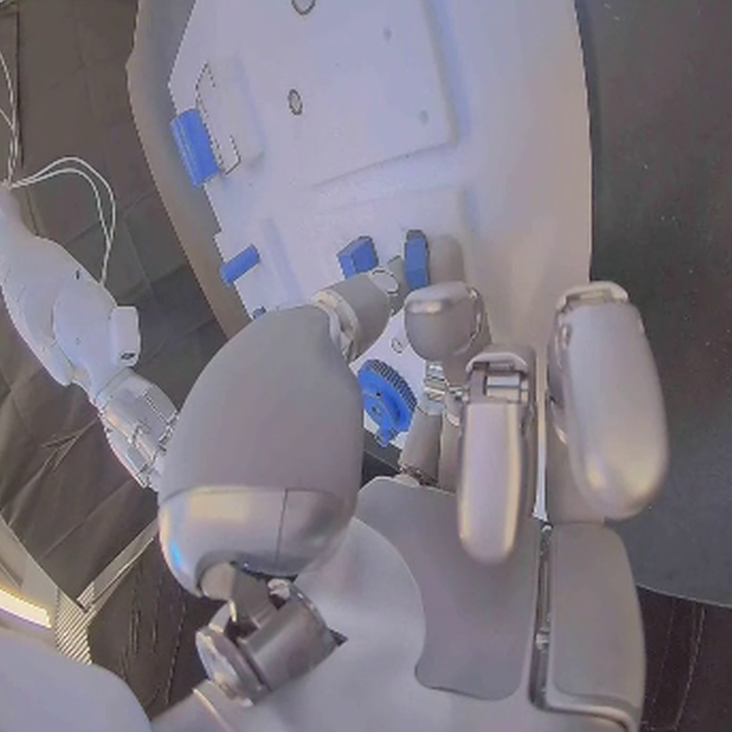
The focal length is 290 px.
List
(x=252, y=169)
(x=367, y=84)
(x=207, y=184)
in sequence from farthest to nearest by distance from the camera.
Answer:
(x=207, y=184) > (x=252, y=169) > (x=367, y=84)

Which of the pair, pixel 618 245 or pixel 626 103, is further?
pixel 618 245

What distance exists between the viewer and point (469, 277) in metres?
0.129

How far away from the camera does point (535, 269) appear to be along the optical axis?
0.343 feet

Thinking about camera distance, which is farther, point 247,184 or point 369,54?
point 247,184

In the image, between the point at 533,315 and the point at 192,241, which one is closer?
the point at 533,315

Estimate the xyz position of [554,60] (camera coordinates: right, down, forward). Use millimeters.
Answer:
(60, -77, 59)

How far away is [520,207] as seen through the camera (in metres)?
0.095

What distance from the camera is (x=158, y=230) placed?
987 millimetres

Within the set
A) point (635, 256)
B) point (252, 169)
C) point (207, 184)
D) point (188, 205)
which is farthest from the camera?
point (188, 205)

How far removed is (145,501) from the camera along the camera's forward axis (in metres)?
0.897

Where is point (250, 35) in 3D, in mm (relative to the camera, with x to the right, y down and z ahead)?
(-81, -168, 130)

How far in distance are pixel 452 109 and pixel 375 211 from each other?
0.204ft

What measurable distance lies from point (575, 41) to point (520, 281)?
3.15 inches

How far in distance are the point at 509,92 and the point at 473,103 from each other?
15mm

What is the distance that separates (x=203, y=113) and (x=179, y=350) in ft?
3.358

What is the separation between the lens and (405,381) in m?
0.223

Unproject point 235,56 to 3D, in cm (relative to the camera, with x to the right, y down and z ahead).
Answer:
(-10.1, -17.5, 15.0)

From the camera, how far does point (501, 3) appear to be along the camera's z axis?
57mm

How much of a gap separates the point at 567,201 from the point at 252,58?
7.84 inches

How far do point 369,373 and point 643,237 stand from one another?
7.58 inches

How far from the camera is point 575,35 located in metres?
0.050

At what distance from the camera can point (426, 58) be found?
0.082 metres
